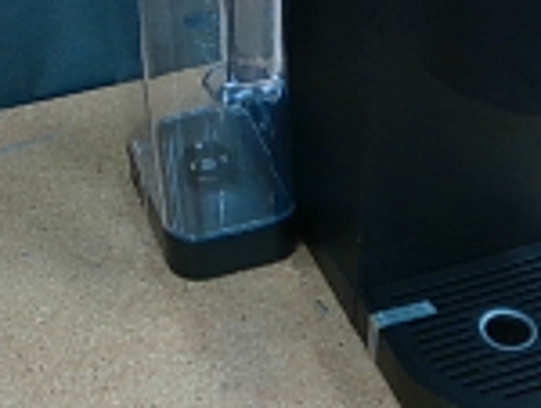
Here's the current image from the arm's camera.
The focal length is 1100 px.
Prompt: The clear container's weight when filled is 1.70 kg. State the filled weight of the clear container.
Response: 1.70 kg

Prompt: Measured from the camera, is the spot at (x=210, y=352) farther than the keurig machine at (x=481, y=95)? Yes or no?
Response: yes

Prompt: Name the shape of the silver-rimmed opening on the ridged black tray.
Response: Round

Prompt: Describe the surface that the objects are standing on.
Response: A speckled tan countertop

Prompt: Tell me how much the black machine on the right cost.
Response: I can't tell its price from the photo.

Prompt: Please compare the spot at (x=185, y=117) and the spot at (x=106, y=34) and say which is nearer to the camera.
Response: Between the spot at (x=185, y=117) and the spot at (x=106, y=34), the lens is nearest to the spot at (x=185, y=117).

